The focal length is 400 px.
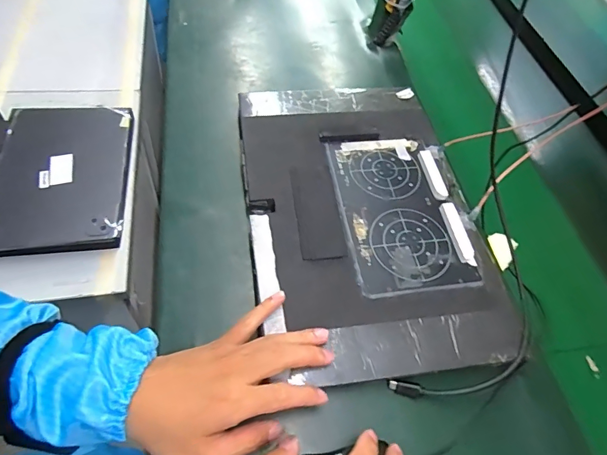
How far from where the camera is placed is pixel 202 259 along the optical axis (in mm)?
445

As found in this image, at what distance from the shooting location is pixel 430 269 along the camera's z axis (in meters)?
0.431

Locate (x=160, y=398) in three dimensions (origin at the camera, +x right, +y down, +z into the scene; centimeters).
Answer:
(-11.2, 13.3, 32.6)

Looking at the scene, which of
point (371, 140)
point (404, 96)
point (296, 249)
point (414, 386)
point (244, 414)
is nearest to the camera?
point (244, 414)

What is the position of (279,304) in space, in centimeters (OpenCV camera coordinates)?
(-2.3, 7.3, 39.0)

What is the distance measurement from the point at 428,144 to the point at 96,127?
0.498 meters

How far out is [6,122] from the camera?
599 mm

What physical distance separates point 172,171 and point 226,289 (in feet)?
0.575

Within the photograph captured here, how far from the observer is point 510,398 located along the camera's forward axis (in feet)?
1.336

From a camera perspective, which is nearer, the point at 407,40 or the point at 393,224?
the point at 393,224

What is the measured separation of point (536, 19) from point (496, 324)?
113.0 cm

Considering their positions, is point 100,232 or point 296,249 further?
point 100,232

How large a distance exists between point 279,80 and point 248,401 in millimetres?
457

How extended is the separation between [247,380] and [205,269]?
0.469 ft

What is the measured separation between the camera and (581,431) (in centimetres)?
39.7

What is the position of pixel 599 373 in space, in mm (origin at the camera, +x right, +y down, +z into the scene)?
(313, 153, 439)

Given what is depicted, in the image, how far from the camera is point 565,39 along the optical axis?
1120mm

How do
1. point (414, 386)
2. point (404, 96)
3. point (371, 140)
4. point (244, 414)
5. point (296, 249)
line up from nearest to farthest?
point (244, 414) → point (414, 386) → point (296, 249) → point (371, 140) → point (404, 96)

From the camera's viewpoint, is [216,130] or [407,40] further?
[407,40]

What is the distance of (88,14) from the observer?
865 mm

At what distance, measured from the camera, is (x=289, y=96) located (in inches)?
21.37

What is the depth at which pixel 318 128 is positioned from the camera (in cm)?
51.3

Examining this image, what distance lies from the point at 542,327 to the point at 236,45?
1.869ft
